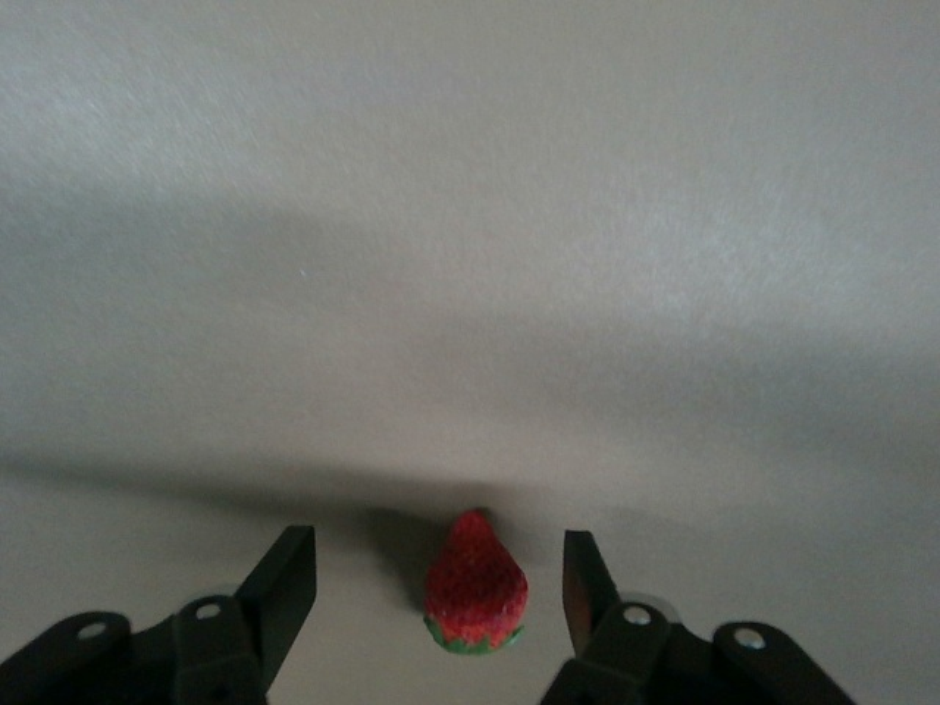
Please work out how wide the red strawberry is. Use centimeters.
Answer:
2.9 cm.
